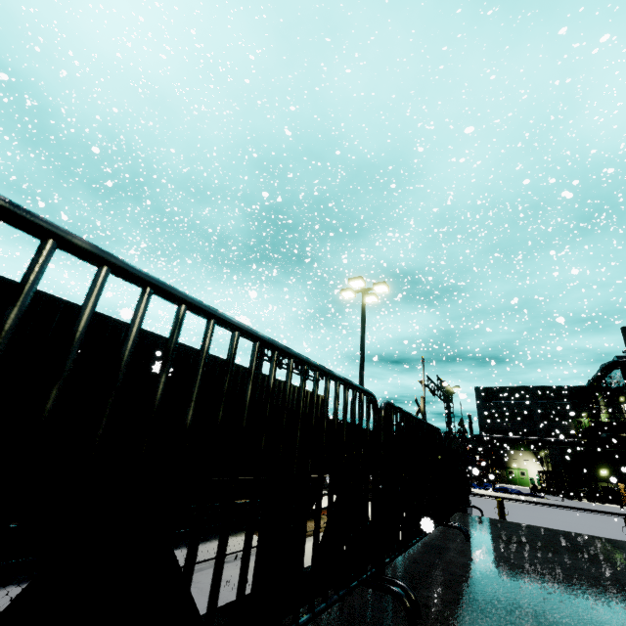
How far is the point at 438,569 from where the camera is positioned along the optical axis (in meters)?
2.10

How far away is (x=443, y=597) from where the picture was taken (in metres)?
1.68

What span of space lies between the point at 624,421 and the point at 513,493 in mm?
20216

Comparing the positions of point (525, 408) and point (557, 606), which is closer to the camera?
point (557, 606)

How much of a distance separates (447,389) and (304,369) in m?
31.6

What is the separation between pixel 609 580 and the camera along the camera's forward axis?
2.23 meters

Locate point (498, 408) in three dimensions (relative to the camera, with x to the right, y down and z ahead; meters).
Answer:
(31.37, 16.14, 52.97)

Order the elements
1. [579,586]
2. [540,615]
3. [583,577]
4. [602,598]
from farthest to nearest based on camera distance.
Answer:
[583,577], [579,586], [602,598], [540,615]

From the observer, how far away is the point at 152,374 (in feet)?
3.83

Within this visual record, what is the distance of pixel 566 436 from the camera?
47094 millimetres

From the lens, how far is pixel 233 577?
5664 mm

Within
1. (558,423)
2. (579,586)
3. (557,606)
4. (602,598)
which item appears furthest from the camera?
(558,423)

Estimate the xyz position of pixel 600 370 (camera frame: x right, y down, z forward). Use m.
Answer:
(33.56, 6.69, 36.59)

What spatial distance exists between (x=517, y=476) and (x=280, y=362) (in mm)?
47281

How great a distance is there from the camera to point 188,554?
27.4 inches

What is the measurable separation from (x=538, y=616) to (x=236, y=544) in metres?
7.35

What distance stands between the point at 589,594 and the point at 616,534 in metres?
20.2

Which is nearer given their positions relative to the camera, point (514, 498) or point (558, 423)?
point (514, 498)

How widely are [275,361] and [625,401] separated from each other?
5005 centimetres

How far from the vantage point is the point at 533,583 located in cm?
202

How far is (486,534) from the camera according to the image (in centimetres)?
334

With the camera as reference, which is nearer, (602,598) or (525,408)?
(602,598)

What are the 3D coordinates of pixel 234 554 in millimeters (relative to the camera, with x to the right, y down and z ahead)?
(-1677, 5136, 6668)
